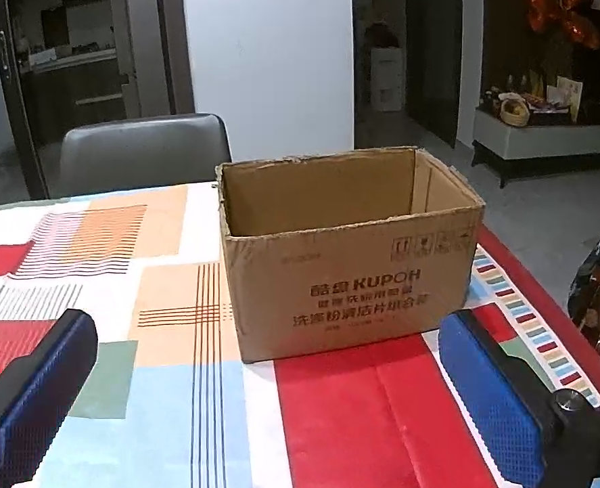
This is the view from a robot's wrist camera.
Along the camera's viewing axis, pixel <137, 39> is 1.40m out.
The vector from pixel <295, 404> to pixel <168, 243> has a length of 0.33m.
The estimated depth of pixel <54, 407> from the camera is 0.08m.
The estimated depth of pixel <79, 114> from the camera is 3.06m.
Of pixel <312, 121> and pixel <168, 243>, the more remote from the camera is pixel <312, 121>.
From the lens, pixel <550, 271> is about 1.61m away.
